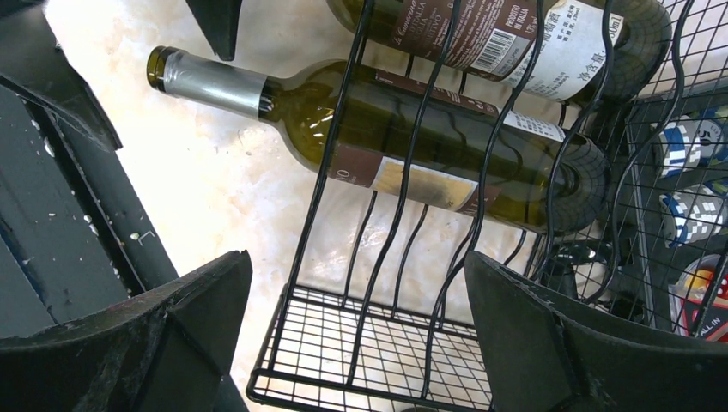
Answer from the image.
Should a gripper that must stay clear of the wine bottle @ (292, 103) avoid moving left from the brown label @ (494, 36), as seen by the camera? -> Yes.
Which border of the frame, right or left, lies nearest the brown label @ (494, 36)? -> Right.
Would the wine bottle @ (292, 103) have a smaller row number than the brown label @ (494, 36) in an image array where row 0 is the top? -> No.
